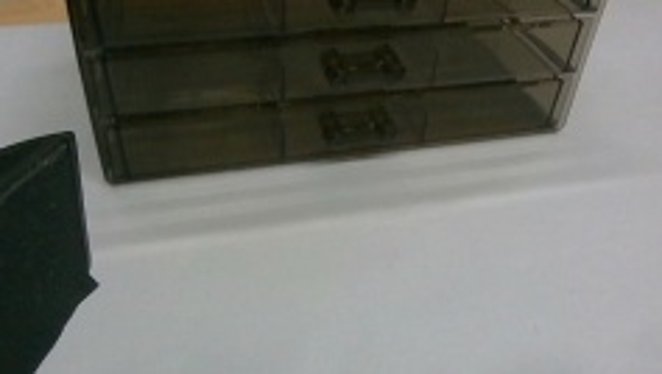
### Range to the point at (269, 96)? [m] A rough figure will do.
0.27m

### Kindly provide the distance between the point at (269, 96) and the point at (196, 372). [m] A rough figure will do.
0.12m

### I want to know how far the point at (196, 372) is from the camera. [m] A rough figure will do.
0.22m

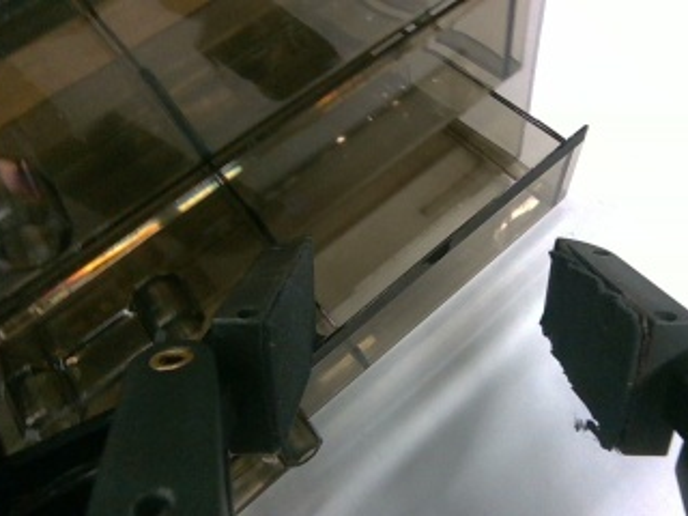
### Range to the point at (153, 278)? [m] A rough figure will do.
0.09m

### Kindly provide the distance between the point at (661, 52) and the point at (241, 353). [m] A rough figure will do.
0.18m

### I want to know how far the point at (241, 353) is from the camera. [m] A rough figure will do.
0.07m

